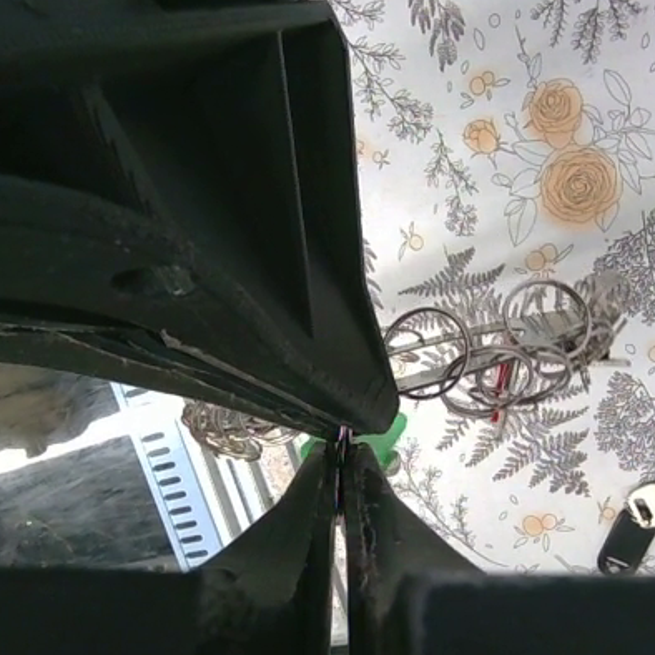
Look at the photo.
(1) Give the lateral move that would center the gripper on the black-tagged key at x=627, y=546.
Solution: Best guess: 16.1 cm to the right.
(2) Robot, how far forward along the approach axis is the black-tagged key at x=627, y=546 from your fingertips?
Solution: 8.0 cm forward.
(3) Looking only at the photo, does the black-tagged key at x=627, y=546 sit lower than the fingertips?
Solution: Yes.
